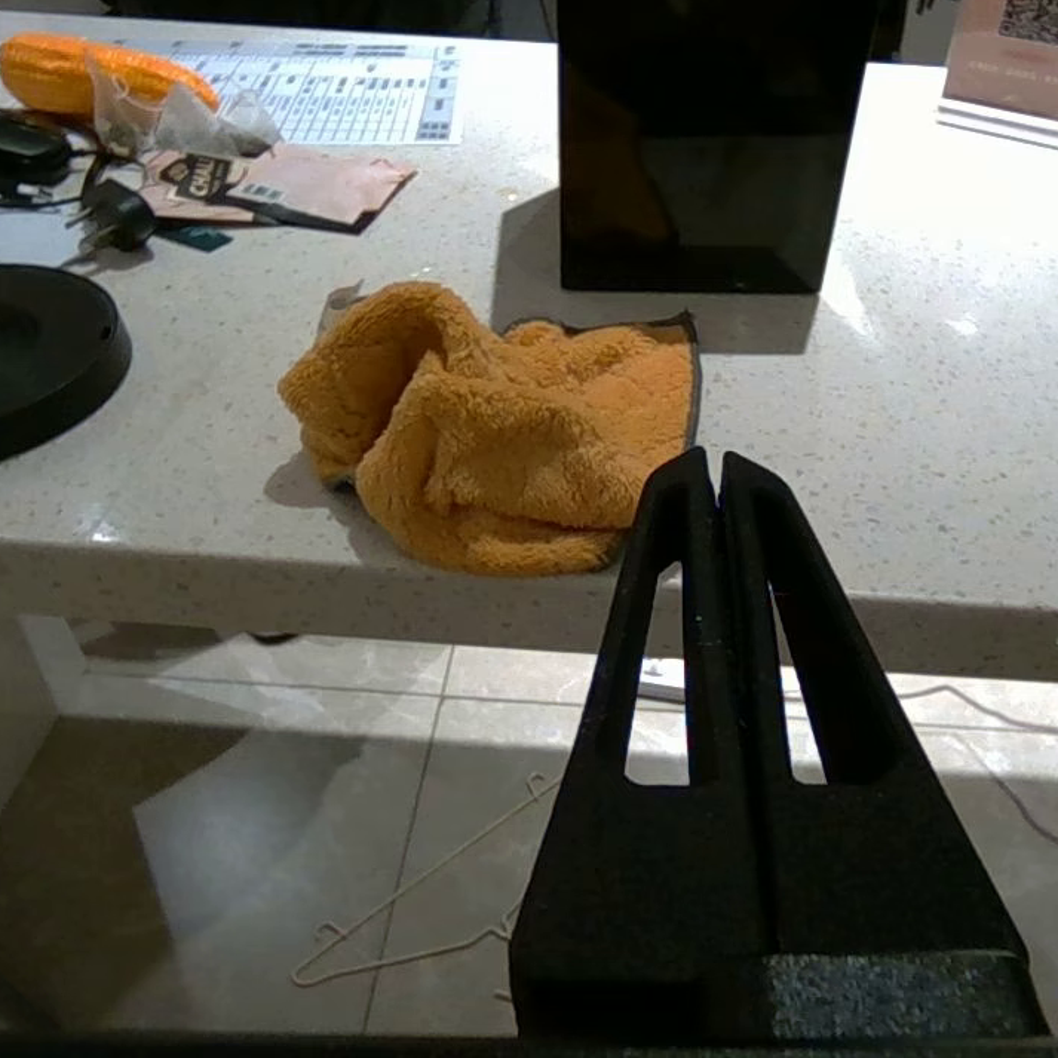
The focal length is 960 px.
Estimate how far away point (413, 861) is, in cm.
124.2
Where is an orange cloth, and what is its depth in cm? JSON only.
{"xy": [494, 437], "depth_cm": 29.9}
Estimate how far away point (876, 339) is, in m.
0.456
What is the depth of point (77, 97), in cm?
58.1
